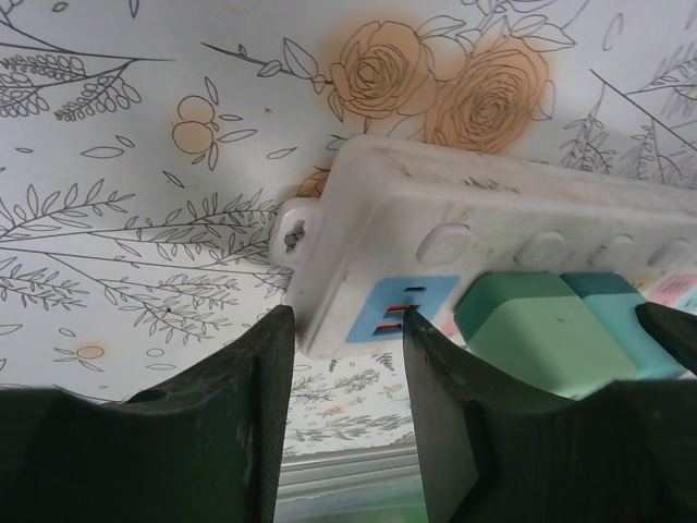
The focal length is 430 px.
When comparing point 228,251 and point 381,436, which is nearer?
point 228,251

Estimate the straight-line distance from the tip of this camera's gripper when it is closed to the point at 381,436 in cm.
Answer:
22.2

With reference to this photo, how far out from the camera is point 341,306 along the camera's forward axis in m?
0.135

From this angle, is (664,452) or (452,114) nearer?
(664,452)

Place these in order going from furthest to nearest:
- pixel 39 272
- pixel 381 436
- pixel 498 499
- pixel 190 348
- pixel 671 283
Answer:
pixel 381 436
pixel 671 283
pixel 190 348
pixel 39 272
pixel 498 499

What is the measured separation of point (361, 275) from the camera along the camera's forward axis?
127 mm

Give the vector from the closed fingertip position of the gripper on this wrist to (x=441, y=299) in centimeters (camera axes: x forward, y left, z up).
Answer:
(0.1, -3.3, 0.6)

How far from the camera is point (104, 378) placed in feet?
0.563

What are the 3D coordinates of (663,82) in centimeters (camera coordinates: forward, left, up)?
(15.3, -11.6, 6.5)

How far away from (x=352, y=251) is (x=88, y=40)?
7.8cm

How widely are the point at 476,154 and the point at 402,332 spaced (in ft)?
0.225

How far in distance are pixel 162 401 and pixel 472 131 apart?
12.1cm

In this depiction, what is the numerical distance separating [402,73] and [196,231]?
77mm

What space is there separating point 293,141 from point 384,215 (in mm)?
35

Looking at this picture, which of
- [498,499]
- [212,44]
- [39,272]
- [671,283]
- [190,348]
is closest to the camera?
[498,499]

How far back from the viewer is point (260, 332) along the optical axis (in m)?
0.115

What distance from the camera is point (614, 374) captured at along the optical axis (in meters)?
0.130

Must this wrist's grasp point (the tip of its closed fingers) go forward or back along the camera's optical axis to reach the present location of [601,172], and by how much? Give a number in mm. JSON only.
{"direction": "forward", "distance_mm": 31}

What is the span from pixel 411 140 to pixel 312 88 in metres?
0.038

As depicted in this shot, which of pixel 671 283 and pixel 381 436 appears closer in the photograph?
pixel 671 283

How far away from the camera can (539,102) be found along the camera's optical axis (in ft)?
0.463

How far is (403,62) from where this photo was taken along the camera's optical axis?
116 mm

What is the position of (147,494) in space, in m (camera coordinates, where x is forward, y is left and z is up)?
(0.053, 0.025, -0.029)

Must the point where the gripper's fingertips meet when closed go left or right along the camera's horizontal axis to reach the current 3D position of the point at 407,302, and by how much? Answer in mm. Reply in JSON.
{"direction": "right", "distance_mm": 20}

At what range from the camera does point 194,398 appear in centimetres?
7.1

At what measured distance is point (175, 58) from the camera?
0.097 meters

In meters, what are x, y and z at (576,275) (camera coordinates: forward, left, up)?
(0.166, -0.091, -0.005)
